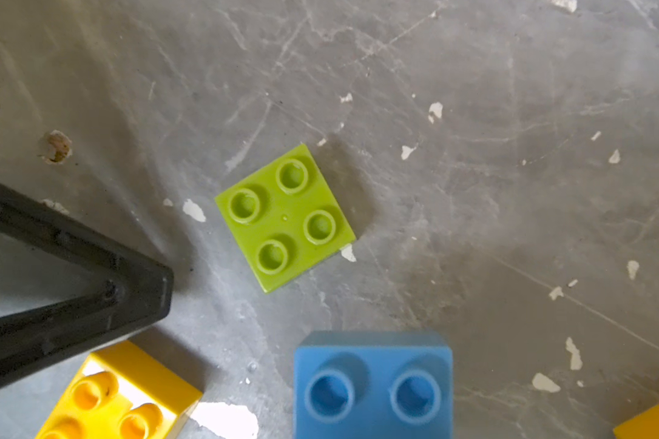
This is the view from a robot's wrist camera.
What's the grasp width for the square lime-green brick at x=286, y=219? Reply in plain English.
Width-wise, the square lime-green brick at x=286, y=219 comes in at 3.1 cm.
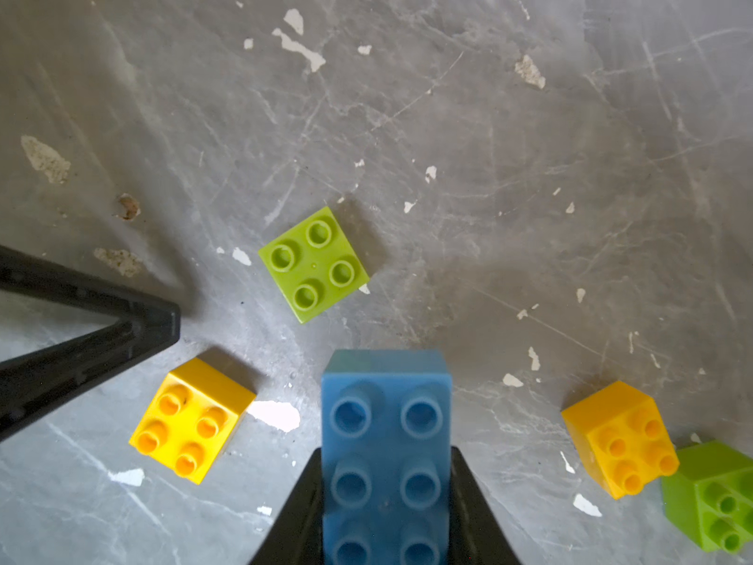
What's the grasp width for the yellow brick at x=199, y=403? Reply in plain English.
Width-wise, the yellow brick at x=199, y=403 comes in at 3.1 cm.
